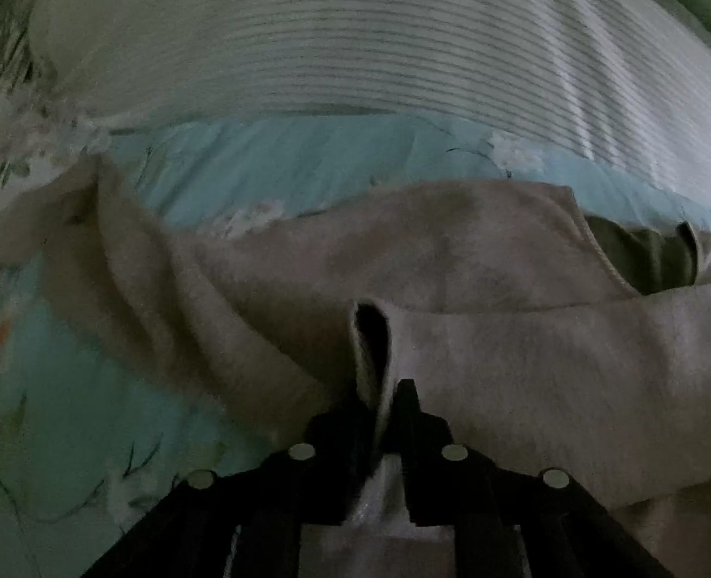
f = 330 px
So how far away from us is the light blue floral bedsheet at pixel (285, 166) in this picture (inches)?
10.0 in

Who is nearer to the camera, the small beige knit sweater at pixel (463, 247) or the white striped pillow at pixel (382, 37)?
the small beige knit sweater

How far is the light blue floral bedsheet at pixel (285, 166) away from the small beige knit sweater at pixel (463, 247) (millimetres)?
156 mm

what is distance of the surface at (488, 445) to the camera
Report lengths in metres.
0.123 m

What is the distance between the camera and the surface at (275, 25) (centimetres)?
22.1 cm

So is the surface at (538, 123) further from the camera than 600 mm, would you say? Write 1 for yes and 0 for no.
0

